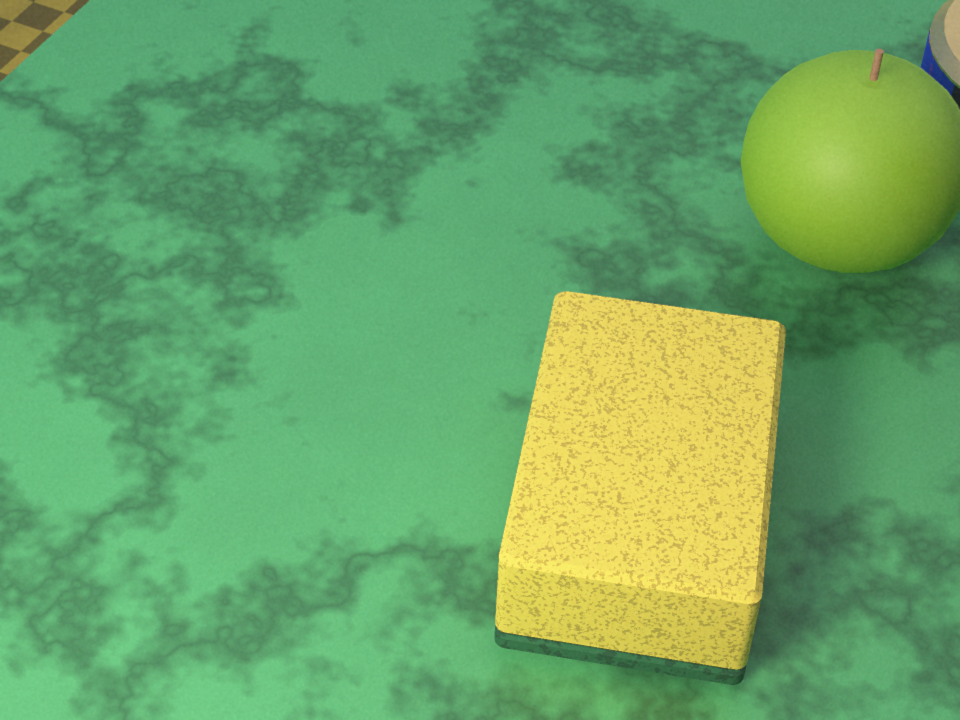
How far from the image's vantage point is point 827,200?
22.56 inches

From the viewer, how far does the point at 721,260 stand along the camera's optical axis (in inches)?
24.28

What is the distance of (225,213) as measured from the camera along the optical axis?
0.63m

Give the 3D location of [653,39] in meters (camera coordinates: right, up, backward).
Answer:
(0.064, 0.118, -0.700)

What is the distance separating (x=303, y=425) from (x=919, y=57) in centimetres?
28.3

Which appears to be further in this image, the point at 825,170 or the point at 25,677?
the point at 825,170

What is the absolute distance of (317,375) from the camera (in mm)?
575

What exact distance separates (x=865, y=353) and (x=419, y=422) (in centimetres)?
14.1

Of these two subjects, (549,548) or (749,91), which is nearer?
(549,548)

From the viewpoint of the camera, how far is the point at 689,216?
2.072 feet

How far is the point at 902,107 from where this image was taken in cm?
57.2

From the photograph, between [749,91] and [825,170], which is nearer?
[825,170]

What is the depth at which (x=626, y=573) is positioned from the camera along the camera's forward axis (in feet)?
1.57

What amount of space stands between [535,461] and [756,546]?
0.204 feet

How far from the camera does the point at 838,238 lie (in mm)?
580

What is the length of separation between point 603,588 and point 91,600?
140 mm

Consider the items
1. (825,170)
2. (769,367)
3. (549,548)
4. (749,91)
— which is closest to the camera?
(549,548)

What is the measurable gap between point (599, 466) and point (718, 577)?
0.05 meters

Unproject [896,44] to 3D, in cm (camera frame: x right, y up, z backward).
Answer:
(15.3, 11.6, -70.2)

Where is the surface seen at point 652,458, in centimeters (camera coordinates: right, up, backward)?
(4.6, -2.6, -50.5)

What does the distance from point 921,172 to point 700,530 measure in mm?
149

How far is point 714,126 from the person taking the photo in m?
0.67

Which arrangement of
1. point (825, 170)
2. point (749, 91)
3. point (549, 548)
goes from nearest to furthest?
point (549, 548) < point (825, 170) < point (749, 91)
